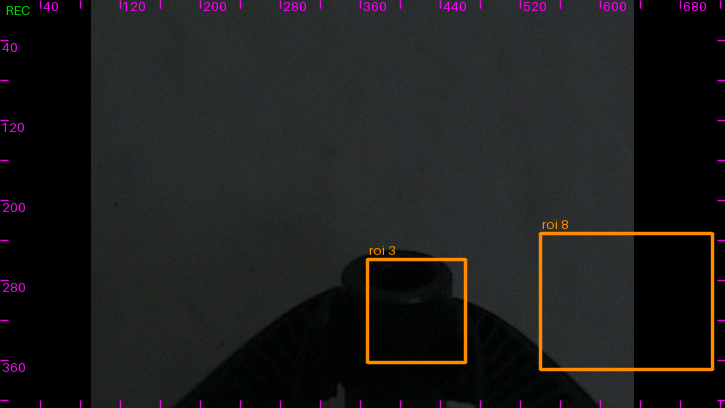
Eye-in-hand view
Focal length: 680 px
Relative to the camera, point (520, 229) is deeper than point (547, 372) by 8 cm.
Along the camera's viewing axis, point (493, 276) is 19 cm out.
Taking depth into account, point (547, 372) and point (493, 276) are 8 cm apart.
